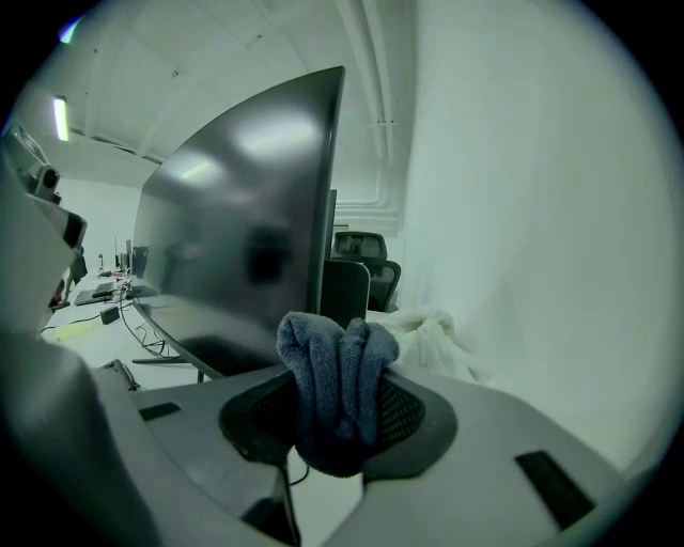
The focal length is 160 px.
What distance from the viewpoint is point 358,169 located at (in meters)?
2.859

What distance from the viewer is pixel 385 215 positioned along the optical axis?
114.43 inches

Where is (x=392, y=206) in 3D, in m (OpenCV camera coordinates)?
(0.928, -1.279, 2.723)

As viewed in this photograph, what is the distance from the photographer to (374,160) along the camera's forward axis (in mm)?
2715

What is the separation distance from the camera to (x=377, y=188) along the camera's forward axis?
2.491 metres

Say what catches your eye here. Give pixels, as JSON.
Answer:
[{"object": "cloth", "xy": [333, 358]}, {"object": "monitor", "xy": [247, 236]}, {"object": "bag", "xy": [438, 334]}]

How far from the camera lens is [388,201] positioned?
269.4 cm

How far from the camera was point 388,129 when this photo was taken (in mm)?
1666

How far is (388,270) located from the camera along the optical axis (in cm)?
91.9

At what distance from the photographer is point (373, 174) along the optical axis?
2.795 meters

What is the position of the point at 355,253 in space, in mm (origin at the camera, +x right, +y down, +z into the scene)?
(78, -133, 916)
